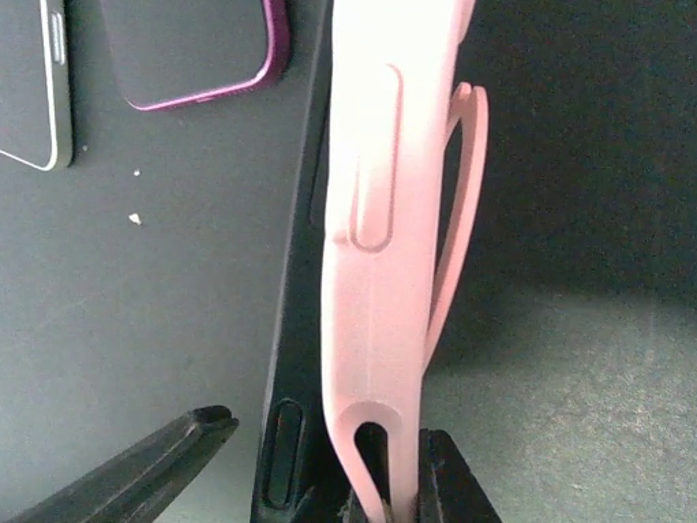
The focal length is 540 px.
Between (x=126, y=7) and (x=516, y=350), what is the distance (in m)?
0.16

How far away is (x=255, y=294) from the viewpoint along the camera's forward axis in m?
0.18

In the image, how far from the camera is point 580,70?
0.357 feet

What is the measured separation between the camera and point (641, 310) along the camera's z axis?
112mm

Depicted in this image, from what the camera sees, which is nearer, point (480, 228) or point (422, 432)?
point (422, 432)

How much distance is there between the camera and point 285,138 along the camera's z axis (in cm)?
15.6

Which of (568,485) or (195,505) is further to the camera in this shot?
(195,505)

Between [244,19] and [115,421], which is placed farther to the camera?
[115,421]

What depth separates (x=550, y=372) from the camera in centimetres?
12.6

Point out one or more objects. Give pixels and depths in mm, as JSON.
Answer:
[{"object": "pink case", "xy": [379, 150], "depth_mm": 57}, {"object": "silver-rimmed phone", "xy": [7, 41], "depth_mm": 214}, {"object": "magenta-rimmed phone", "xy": [193, 15], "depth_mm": 158}]

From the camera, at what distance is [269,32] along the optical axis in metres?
0.14

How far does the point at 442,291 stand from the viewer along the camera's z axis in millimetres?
109

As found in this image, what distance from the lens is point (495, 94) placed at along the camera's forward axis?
0.12 meters

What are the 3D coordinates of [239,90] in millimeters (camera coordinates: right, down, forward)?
(-31, -49, 157)

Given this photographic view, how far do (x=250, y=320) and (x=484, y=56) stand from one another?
0.364ft

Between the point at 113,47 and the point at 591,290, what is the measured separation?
16.6cm

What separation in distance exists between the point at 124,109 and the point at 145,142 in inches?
0.58

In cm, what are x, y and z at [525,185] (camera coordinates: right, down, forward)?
(4.0, -1.7, 12.0)
